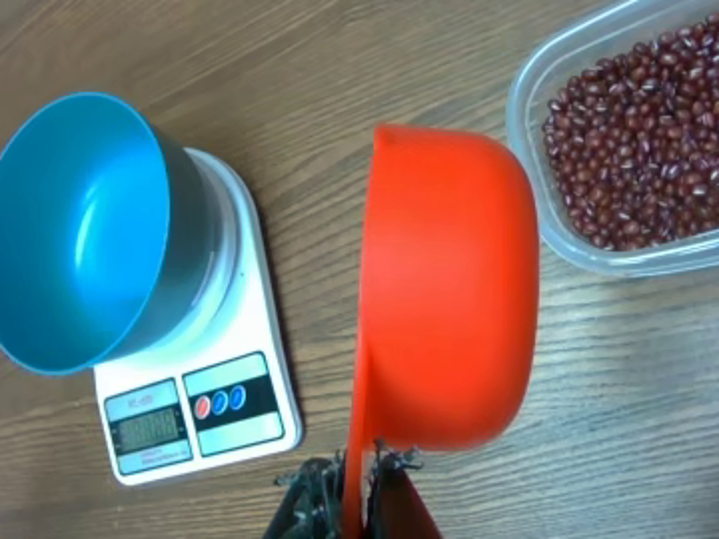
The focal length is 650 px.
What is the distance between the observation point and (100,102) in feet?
1.243

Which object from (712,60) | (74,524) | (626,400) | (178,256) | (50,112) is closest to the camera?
(712,60)

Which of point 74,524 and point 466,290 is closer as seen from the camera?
point 466,290

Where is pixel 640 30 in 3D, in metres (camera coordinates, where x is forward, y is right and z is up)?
(0.287, 0.127, 0.108)

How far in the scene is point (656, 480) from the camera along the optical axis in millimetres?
315

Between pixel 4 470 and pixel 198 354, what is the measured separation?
9.31 inches

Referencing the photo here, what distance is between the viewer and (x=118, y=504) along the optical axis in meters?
0.468

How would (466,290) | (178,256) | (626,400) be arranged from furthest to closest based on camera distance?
(178,256) > (626,400) > (466,290)

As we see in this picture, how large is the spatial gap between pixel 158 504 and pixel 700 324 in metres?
0.361

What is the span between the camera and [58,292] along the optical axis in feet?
1.445

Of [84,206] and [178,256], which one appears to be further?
[84,206]

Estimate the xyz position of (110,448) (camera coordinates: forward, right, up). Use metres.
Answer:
(0.455, -0.173, -0.124)

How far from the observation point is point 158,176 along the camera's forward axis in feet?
1.400

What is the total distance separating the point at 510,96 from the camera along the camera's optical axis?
11.66 inches

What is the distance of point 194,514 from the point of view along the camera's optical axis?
17.19 inches

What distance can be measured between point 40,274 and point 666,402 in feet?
1.279

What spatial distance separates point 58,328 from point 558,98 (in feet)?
1.091

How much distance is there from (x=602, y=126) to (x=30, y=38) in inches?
20.55

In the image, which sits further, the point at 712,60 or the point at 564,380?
the point at 564,380

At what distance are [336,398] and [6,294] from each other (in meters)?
0.222

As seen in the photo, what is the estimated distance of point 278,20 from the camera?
458mm

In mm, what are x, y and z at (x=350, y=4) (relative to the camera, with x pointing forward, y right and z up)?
(432, -6, 178)

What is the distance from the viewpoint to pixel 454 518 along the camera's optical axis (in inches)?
14.07
